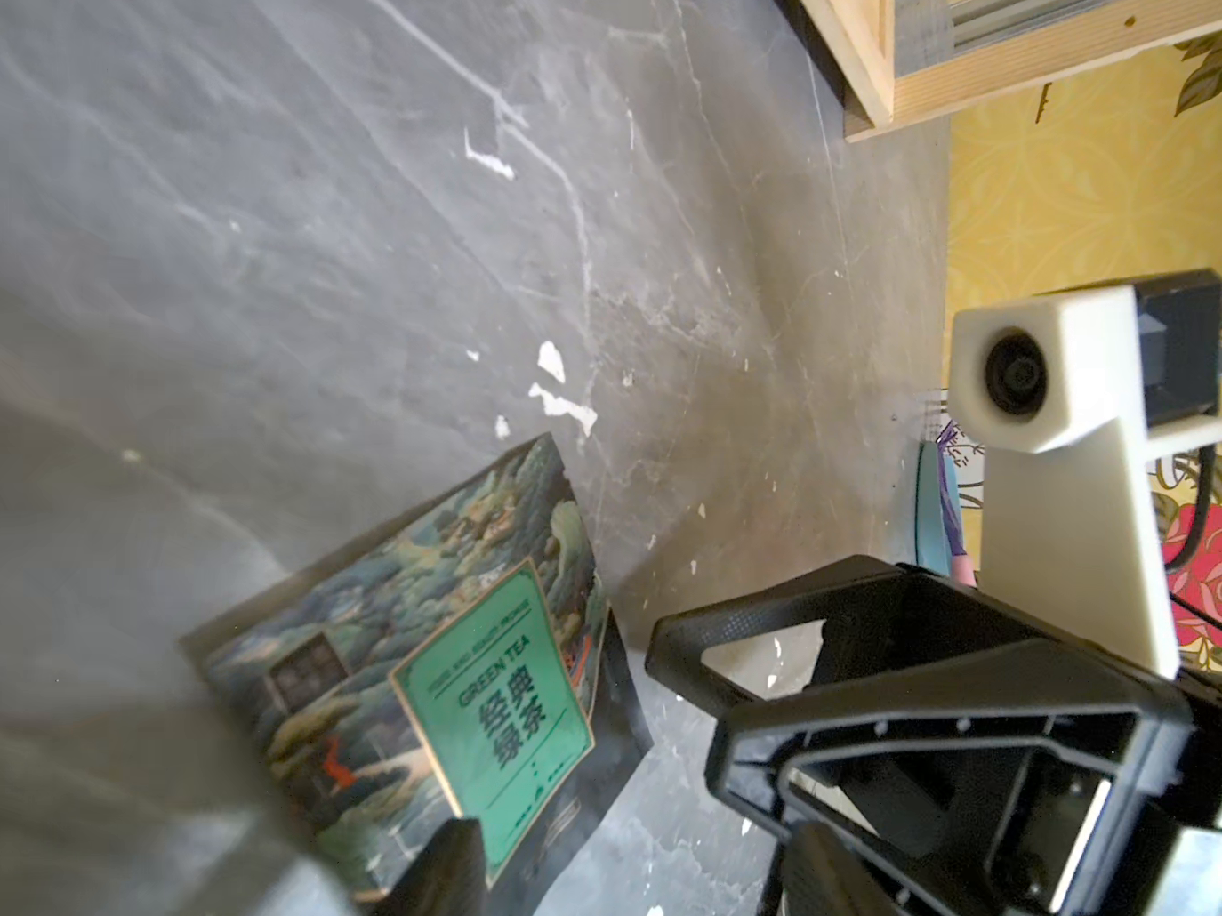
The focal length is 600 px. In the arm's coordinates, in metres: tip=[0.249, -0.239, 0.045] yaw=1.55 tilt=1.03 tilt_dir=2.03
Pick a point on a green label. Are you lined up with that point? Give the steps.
Green label: at (487, 694)
Going straight down, the gripper lands at: (459, 783)
Offset right in the picture ~ 0.008 m
Offset up in the picture ~ 0.014 m
Picture right, in the arm's axes = (cos(yaw), sin(yaw)) = (cos(1.55), sin(1.55)) = (0.021, 1.000)
Picture up, in the arm's axes = (-sin(yaw), cos(yaw)) = (-1.000, 0.021)
Move = offset right * picture right + offset up * picture up = 0.008 * (0.021, 1.000) + 0.014 * (-1.000, 0.021) = (-0.014, 0.008) m
New position = tip + move = (0.249, -0.239) + (-0.014, 0.008) = (0.235, -0.231) m
Length of the move = sqrt((-0.014)**2 + 0.008**2) = 0.016 m
Lined up (within 0.02 m)? 0.016 < 0.02, so yes
